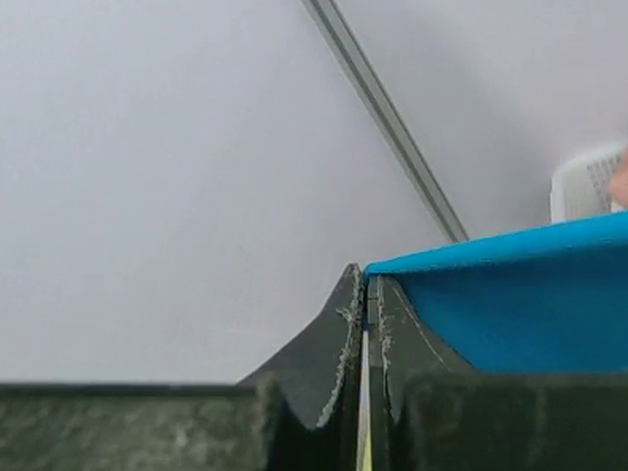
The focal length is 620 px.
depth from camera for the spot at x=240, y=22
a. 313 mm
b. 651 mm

b

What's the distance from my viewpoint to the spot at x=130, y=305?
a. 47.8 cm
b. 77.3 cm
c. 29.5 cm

a

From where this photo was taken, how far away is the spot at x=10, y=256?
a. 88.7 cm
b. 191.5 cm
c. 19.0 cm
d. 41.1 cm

d

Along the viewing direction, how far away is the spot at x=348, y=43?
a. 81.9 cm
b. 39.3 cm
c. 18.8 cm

a

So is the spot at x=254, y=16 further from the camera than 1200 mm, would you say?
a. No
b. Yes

a

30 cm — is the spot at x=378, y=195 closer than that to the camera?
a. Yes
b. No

b

